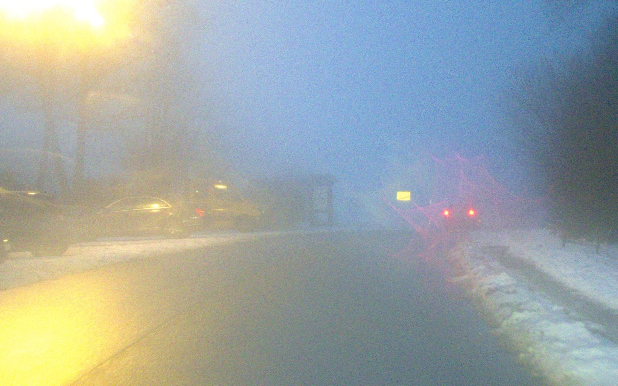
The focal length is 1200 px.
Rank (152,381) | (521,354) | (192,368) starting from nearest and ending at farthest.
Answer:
(152,381)
(192,368)
(521,354)

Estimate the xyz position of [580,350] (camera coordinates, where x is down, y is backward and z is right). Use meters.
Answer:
(1.32, -10.13, 2.29)

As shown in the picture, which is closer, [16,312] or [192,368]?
[192,368]

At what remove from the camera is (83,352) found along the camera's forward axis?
35.0ft

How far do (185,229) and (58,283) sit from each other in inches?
780

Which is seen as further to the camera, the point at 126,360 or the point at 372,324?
the point at 372,324

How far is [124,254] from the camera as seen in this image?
978 inches

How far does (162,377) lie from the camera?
9.38 meters

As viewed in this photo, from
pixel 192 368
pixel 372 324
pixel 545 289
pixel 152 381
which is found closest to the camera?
pixel 152 381

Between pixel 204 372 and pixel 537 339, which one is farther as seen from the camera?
pixel 537 339

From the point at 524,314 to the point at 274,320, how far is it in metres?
2.81

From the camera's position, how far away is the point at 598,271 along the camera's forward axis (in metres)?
18.6

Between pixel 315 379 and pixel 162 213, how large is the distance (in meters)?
29.6

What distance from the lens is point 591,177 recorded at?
31197mm

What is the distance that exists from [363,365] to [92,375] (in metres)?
2.25

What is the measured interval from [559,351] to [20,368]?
4.51 meters

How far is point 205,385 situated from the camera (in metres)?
9.05

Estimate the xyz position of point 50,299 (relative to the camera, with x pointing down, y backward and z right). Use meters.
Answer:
(1.40, -15.83, -3.43)

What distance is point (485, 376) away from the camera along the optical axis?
972 cm

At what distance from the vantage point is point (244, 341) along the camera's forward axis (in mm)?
11792

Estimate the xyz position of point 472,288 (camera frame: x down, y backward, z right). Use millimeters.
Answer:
(1428, -17955, 2445)

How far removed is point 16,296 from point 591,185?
61.4 feet

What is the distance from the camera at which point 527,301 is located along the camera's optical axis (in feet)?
46.7
